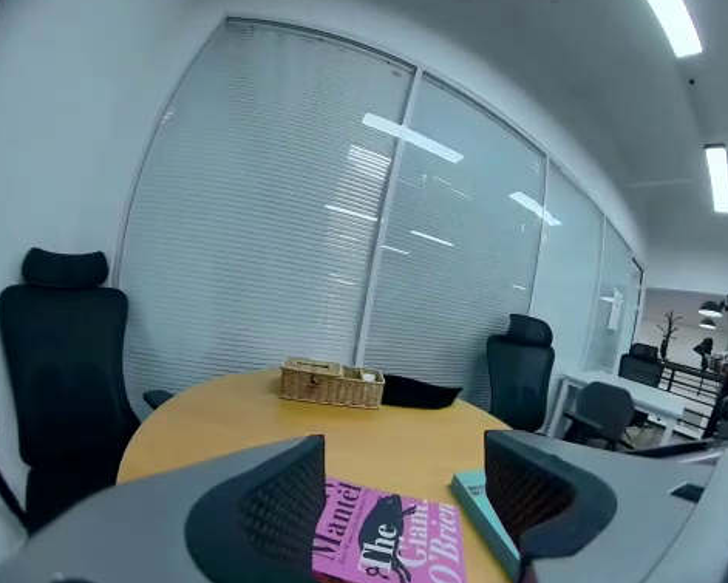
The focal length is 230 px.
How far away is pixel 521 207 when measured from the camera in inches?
47.98

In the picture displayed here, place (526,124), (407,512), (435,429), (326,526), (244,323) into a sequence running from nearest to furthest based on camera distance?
1. (326,526)
2. (407,512)
3. (435,429)
4. (244,323)
5. (526,124)

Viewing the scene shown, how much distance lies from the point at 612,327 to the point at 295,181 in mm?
3178

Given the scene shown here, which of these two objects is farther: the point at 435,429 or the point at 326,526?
the point at 435,429

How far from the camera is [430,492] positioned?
0.317 meters

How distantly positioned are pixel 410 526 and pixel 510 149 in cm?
178.5

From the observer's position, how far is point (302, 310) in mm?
930

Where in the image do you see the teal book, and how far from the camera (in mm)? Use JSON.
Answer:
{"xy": [475, 504], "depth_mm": 255}

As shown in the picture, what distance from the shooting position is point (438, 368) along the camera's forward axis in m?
1.103

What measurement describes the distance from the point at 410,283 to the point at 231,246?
0.750 meters

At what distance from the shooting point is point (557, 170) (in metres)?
1.328

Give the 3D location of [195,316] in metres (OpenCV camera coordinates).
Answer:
(-0.649, 0.078, 0.821)

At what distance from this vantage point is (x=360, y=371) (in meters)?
0.728

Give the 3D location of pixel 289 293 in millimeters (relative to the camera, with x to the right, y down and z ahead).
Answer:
(-290, 3, 915)

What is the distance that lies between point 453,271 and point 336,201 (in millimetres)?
634

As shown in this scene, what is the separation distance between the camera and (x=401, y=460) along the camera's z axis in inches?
16.26

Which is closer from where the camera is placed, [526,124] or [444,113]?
[444,113]

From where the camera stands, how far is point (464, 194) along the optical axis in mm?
1107

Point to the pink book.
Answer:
(390, 543)
